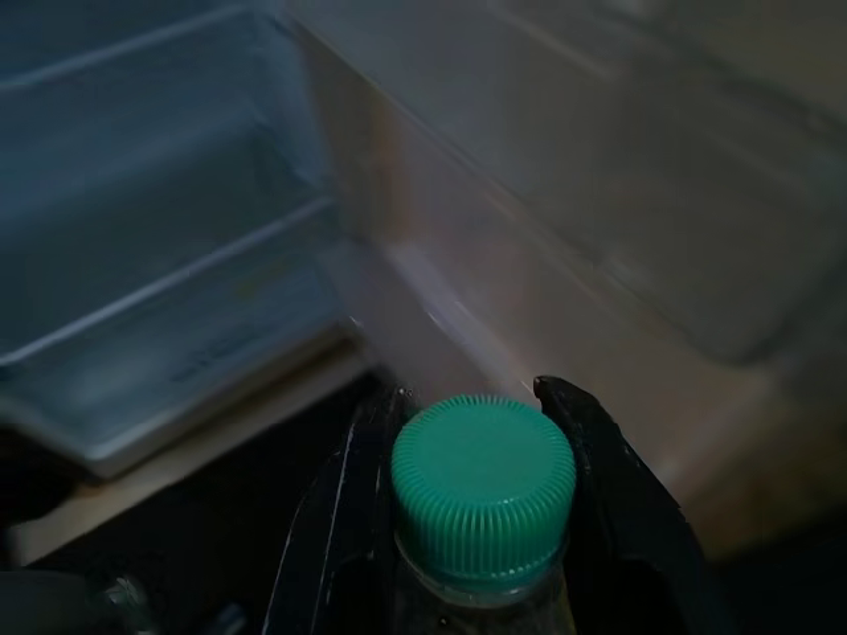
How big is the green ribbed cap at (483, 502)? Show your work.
Real size ≈ 2.9 cm
Edges: (483, 396), (483, 590)
Apparent size = 590 - 396 = 194 px
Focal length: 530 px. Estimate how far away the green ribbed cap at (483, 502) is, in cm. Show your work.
Depth = focal length * real size / apparent size = 530 * 2.9 / 194 = 7.9 cm
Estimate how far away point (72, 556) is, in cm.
66.6
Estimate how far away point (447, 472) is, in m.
0.074
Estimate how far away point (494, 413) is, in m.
0.084
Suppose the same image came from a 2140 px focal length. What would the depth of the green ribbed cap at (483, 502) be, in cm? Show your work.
Depth = focal length * real size / apparent size = 2140 * 2.9 / 194 = 32.0 cm
